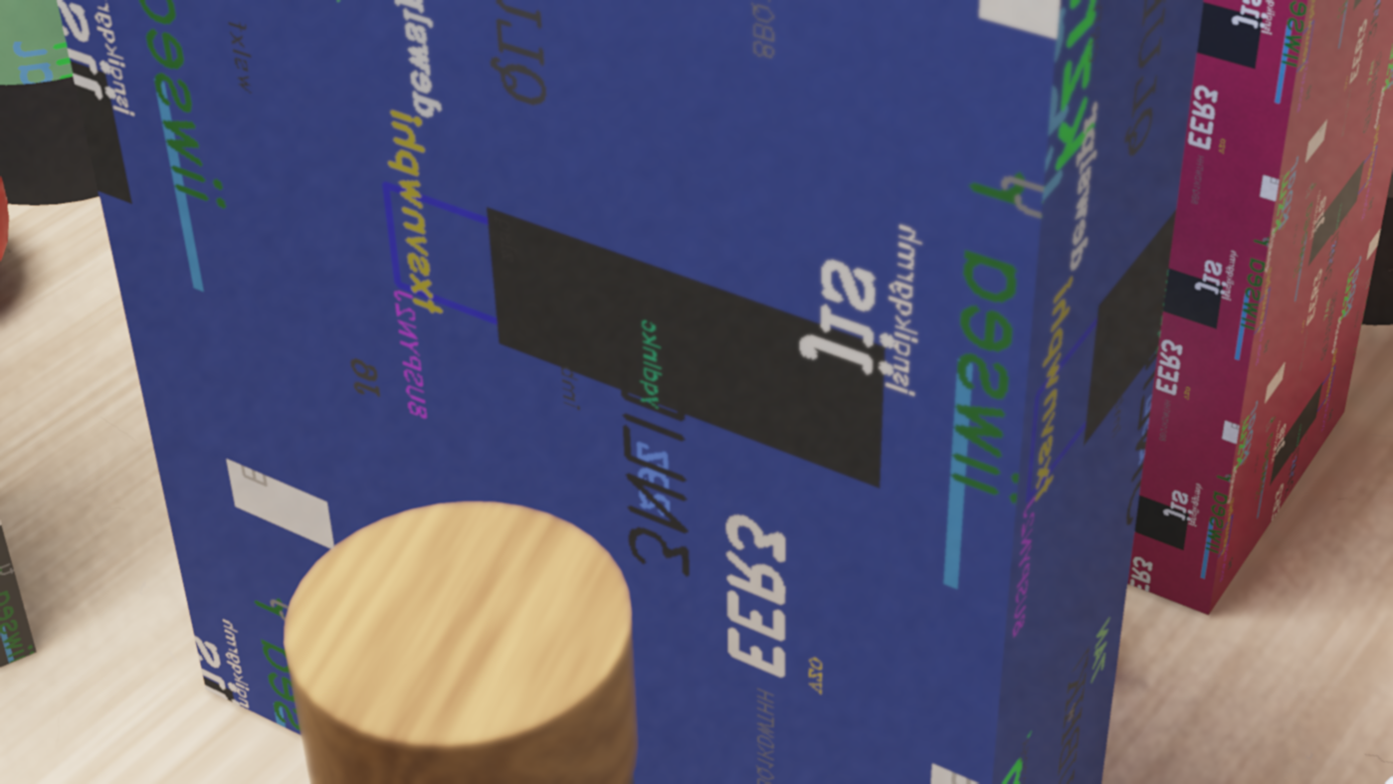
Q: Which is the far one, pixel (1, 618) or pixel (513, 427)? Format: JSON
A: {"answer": "pixel (1, 618)"}
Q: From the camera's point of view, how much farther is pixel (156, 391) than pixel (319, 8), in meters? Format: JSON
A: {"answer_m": 0.087}
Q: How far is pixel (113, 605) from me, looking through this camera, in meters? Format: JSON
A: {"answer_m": 0.540}
